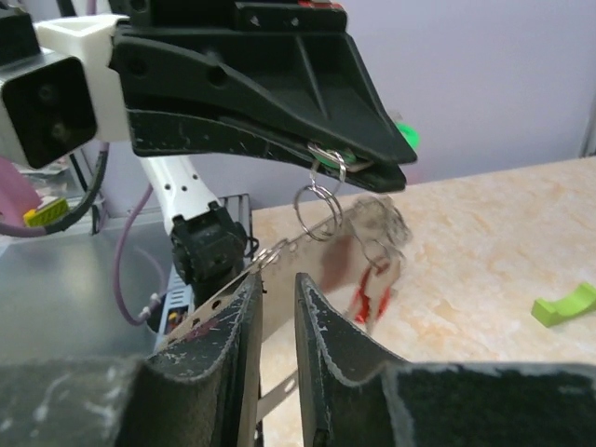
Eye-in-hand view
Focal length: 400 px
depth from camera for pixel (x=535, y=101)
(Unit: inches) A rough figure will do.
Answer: 31 inches
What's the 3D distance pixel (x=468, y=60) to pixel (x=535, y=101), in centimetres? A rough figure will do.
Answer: 17 centimetres
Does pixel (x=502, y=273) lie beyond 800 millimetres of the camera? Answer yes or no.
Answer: no
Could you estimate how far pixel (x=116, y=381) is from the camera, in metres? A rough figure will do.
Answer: 0.03 metres
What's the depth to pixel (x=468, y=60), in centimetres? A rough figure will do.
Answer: 73 centimetres
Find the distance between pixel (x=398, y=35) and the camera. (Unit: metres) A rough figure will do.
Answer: 0.69 metres
